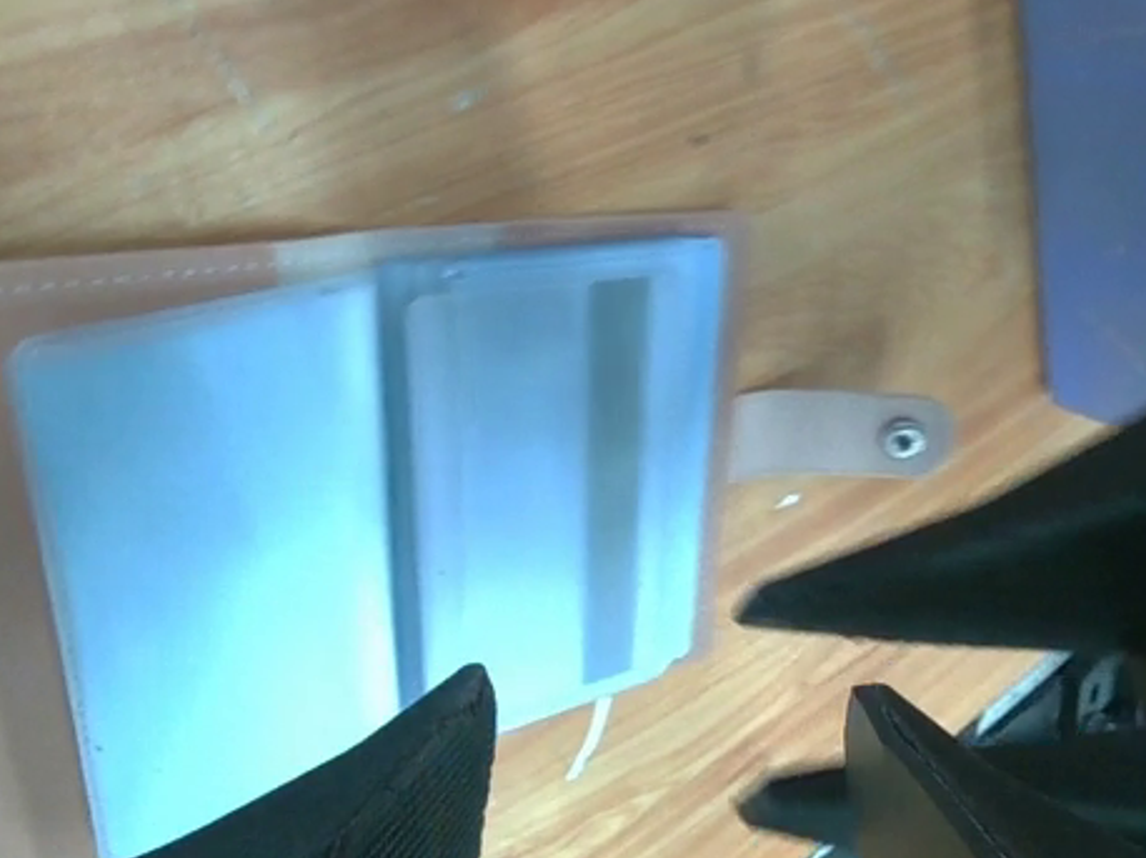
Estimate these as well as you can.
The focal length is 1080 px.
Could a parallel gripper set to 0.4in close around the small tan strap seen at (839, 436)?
No
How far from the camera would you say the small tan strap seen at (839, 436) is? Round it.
It's about 10in away.
